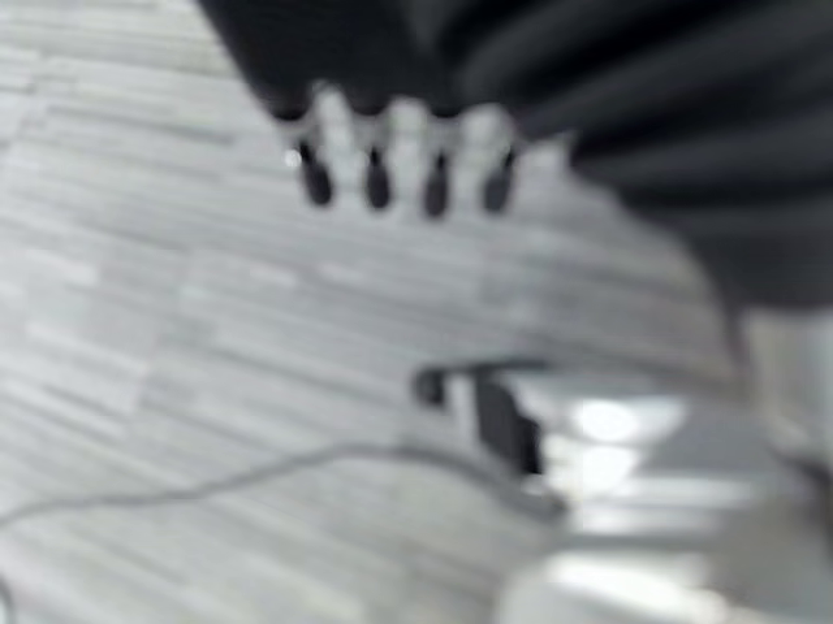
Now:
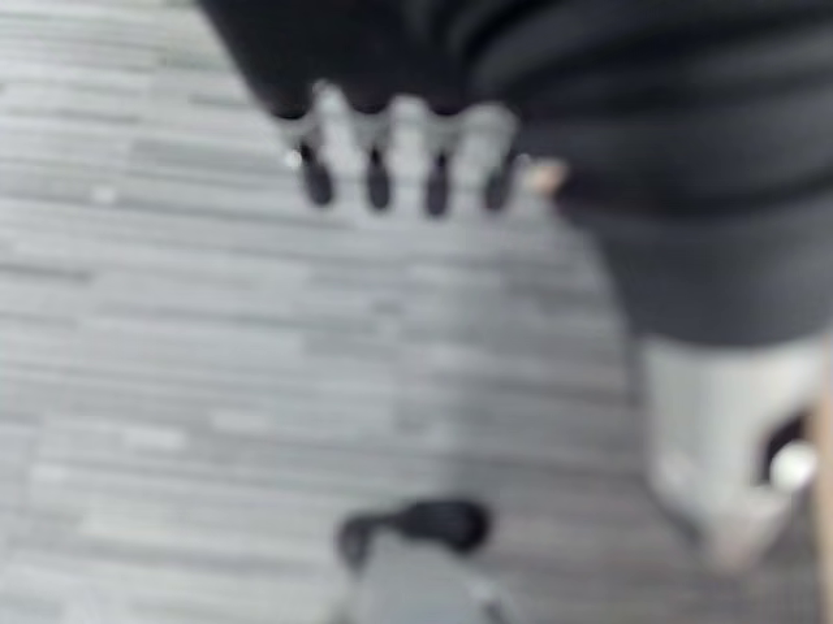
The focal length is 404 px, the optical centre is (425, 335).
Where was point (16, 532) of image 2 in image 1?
[163, 345]
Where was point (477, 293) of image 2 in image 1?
hidden
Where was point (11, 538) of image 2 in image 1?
[158, 349]
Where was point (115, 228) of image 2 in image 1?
hidden
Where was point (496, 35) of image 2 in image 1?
on the gripper
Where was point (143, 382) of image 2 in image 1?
[270, 233]
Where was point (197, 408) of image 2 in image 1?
[311, 262]
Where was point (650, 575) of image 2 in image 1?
hidden
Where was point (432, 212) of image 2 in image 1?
on the gripper
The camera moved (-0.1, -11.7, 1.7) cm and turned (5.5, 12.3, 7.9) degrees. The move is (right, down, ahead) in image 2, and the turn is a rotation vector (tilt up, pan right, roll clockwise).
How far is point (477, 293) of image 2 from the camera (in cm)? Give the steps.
Match in image 1: hidden, so can't triangulate
Estimated depth: about 56.9 cm
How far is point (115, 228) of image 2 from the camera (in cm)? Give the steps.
Match in image 1: hidden, so can't triangulate
Estimated depth: about 53.5 cm
